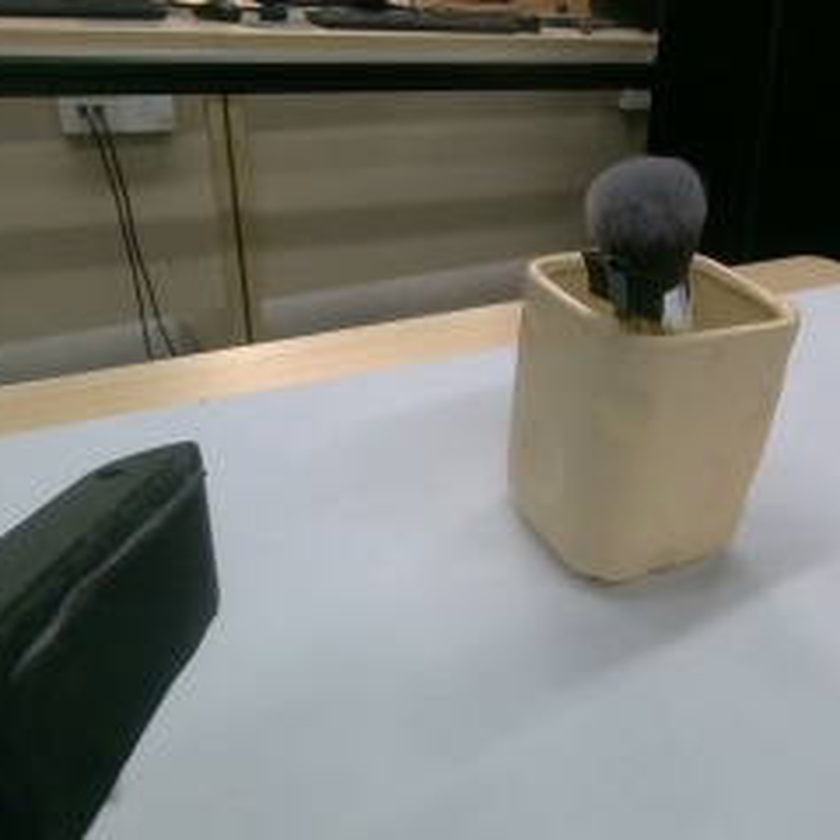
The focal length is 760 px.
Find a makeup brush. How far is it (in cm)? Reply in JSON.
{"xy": [645, 197], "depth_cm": 21.1}
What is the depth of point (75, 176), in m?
1.22
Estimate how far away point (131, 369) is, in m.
0.46
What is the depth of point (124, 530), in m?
0.07
